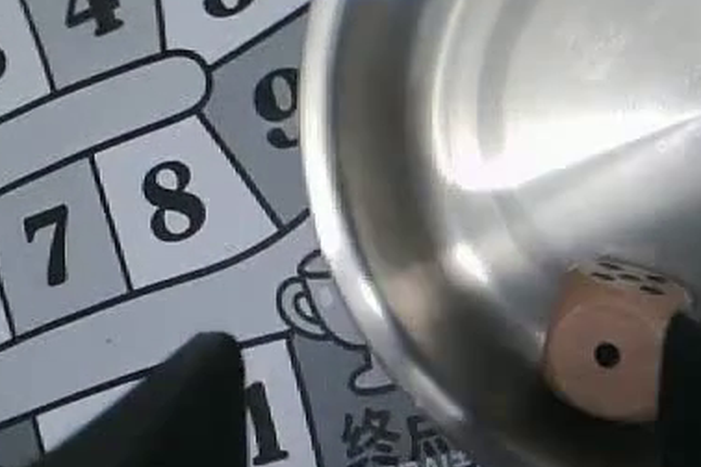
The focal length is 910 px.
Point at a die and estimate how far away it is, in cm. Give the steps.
Pixel: (616, 306)
Edges: (588, 412), (634, 265)
Span in pixels = √((634 − 588)² + (412 − 265)²) = 154 px
Real span ≈ 3.7 cm
Distance from the camera = focal length × real span / span in pixels = 910 × 3.7 / 154 = 21.9 cm
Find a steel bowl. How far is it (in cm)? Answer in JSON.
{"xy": [674, 19], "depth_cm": 22.4}
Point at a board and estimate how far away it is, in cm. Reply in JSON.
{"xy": [65, 189], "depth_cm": 28.2}
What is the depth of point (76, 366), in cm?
28.2
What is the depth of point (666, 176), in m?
0.225
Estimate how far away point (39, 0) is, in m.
0.284
